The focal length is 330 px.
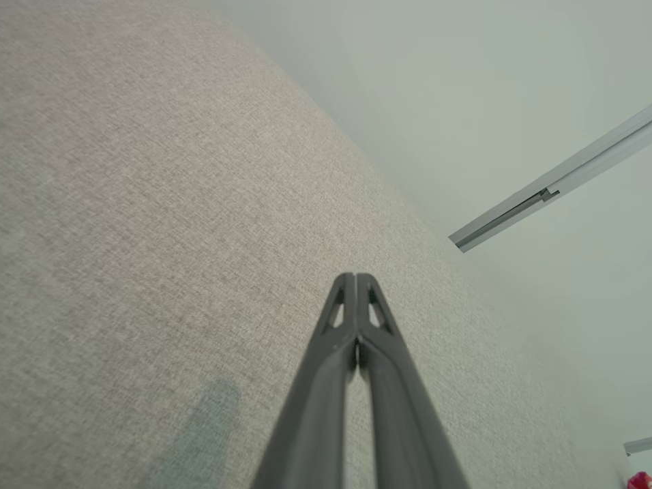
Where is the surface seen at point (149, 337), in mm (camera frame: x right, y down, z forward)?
(-72, 38, 142)

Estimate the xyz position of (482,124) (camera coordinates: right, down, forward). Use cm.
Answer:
(30.3, -23.3, 62.4)

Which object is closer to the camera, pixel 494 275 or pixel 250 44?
pixel 250 44

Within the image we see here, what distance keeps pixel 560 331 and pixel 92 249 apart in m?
1.042

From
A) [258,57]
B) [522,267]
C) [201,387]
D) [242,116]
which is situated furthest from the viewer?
[522,267]

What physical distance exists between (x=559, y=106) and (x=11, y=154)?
28.83 inches

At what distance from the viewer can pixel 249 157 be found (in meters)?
0.244

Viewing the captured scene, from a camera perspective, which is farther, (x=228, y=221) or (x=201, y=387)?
(x=228, y=221)

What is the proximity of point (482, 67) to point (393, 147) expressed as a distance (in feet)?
0.704

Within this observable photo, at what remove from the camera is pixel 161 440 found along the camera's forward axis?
4.99 inches

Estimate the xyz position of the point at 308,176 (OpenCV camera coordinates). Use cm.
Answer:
(-1.3, -5.5, 28.0)

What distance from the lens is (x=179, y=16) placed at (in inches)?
12.11

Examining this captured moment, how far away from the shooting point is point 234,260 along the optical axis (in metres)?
0.187

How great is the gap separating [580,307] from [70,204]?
1012 mm

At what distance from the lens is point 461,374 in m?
0.261

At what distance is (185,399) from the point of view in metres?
0.138

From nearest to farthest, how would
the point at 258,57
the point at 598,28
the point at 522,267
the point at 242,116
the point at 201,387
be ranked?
the point at 201,387
the point at 242,116
the point at 258,57
the point at 598,28
the point at 522,267

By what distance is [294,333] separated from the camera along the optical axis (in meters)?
0.184

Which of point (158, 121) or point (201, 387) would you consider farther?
point (158, 121)

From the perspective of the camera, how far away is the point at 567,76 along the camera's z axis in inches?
21.34

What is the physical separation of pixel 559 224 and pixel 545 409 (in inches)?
20.09

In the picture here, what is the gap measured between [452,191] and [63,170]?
2.253 feet

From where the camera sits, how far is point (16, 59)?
17.7cm
